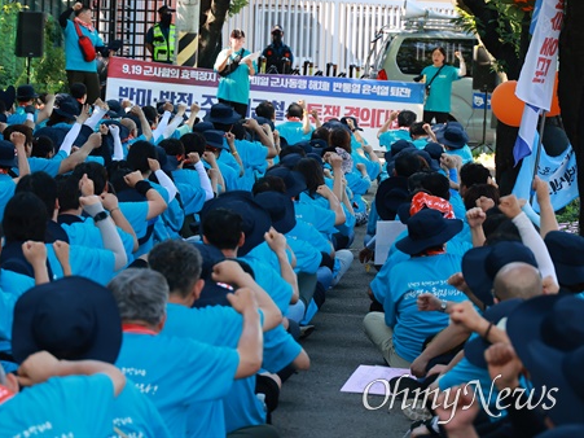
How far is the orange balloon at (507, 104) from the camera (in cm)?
1160.9
